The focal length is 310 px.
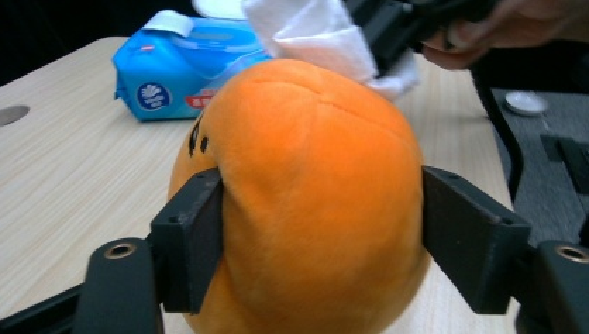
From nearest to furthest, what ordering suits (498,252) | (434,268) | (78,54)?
1. (498,252)
2. (434,268)
3. (78,54)

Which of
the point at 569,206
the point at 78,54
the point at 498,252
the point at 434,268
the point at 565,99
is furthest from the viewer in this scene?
the point at 565,99

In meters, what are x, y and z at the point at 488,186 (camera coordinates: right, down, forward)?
(0.144, 0.015, 0.225)

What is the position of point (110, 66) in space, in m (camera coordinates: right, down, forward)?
(-0.263, -0.143, 0.436)

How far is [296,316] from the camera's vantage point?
80 millimetres

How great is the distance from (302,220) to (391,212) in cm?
2.5

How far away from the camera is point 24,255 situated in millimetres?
207

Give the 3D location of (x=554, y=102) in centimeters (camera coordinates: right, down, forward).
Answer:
(120.0, -29.9, 139.3)

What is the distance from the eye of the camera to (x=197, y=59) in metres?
0.281

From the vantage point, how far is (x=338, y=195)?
0.256 feet

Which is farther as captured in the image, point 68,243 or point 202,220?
point 68,243

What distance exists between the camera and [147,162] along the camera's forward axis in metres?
0.271

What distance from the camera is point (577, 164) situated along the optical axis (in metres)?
1.106

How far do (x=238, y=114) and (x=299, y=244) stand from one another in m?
0.038

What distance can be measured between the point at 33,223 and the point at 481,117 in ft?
1.273

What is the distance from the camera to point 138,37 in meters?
0.298

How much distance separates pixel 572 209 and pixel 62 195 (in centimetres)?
131.0

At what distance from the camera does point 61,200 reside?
0.243 metres

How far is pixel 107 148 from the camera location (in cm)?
29.1

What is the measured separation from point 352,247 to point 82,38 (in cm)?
154.8

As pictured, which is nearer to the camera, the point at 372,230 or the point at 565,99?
the point at 372,230

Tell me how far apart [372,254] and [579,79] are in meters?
0.328

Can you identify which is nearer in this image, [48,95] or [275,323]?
[275,323]
